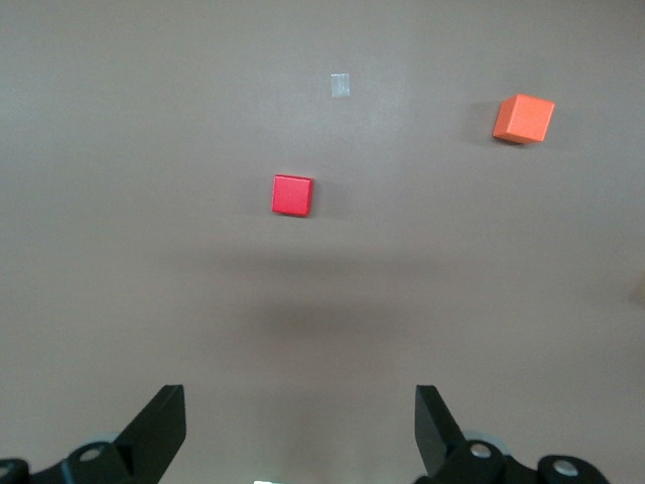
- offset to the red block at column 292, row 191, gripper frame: left 34 millimetres, up 104 millimetres, forward 362 millimetres
